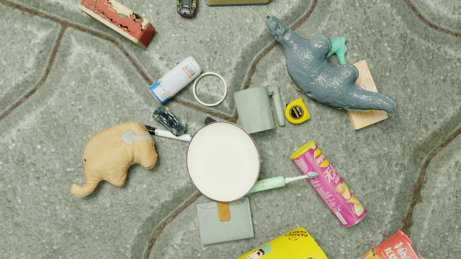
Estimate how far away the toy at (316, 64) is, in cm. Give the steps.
Opposite edges: (270, 14), (371, 109)
Actual span ≈ 32.8 cm
Span in pixels = √((371 - 270)² + (109 - 14)²) = 139 px
Focal length ≈ 330 px
Distance = focal length × actual span / span in pixels = 330 × 32.8 / 139 = 77.9 cm
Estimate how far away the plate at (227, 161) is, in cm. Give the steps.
Opposite edges: (223, 121), (223, 202)
Actual span ≈ 19.3 cm
Span in pixels = 202 - 121 = 81 px
Distance = focal length × actual span / span in pixels = 330 × 19.3 / 81 = 78.6 cm
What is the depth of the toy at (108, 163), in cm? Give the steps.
Opposite edges: (69, 190), (153, 140)
Actual span ≈ 23.4 cm
Span in pixels = √((153 - 69)² + (190 - 140)²) = 98 px
Distance = focal length × actual span / span in pixels = 330 × 23.4 / 98 = 78.8 cm
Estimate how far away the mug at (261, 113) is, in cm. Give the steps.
Opposite edges: (237, 112), (281, 102)
Actual span ≈ 11.1 cm
Span in pixels = √((281 - 237)² + (112 - 102)²) = 45 px
Distance = focal length × actual span / span in pixels = 330 × 11.1 / 45 = 81.4 cm
